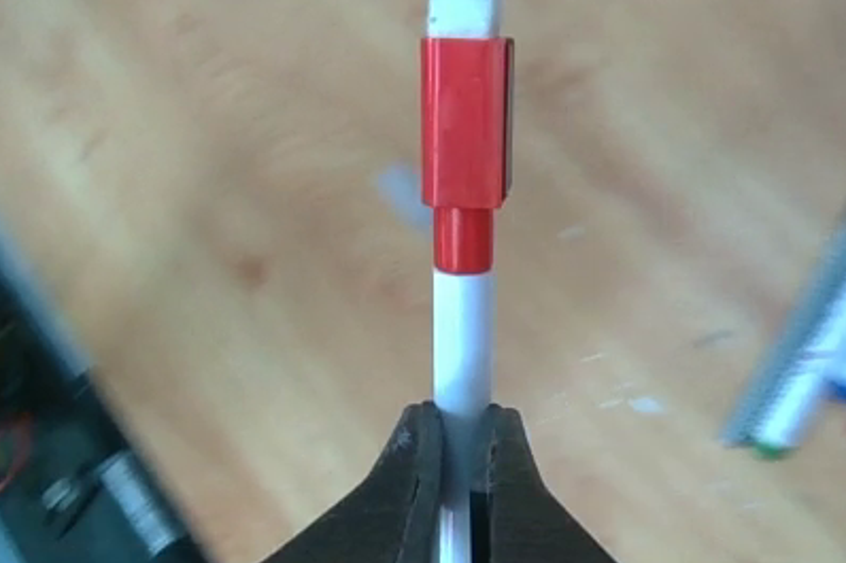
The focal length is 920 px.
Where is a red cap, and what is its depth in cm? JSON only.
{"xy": [460, 60], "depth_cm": 12.5}
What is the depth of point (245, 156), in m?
0.427
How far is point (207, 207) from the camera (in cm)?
44.0
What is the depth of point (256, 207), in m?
0.425
